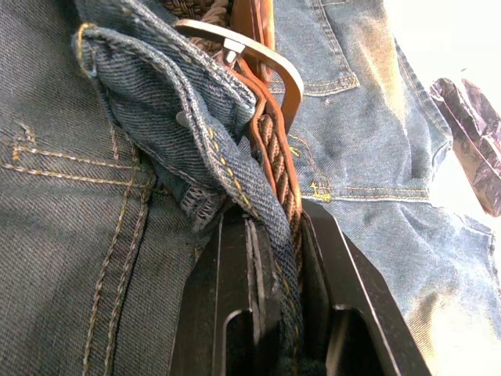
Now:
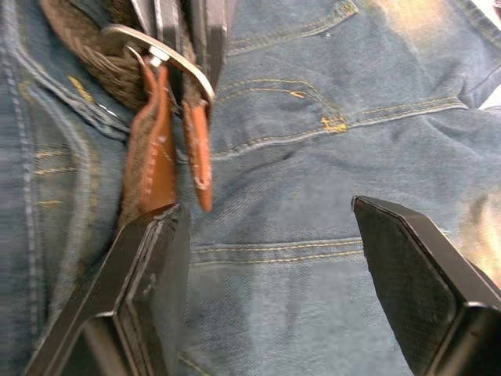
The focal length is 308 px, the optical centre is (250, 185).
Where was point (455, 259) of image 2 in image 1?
on the gripper
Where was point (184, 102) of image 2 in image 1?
moved
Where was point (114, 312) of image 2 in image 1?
on the gripper
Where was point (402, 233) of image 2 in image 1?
on the gripper
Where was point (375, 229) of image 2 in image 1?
on the gripper
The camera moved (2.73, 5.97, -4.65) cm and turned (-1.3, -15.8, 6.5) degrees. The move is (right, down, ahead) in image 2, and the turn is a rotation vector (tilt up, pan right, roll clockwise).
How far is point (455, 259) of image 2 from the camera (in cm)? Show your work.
Match in image 1: it moves with the camera, so can't triangulate
Depth ~ 6.4 cm
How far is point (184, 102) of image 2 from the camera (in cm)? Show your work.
Match in image 1: it moved, so can't triangulate
Depth ~ 10.2 cm
